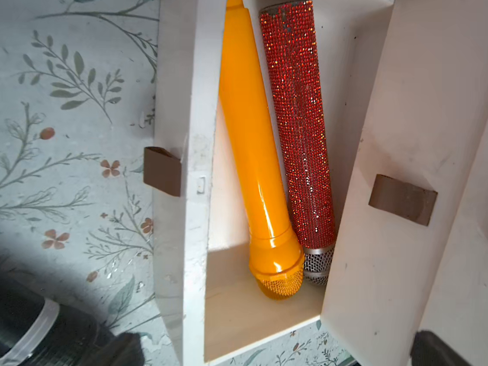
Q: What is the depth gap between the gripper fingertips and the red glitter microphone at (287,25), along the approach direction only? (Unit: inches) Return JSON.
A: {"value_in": 6.1}
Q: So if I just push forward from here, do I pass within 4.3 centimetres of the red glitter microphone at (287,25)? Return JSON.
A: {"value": false}
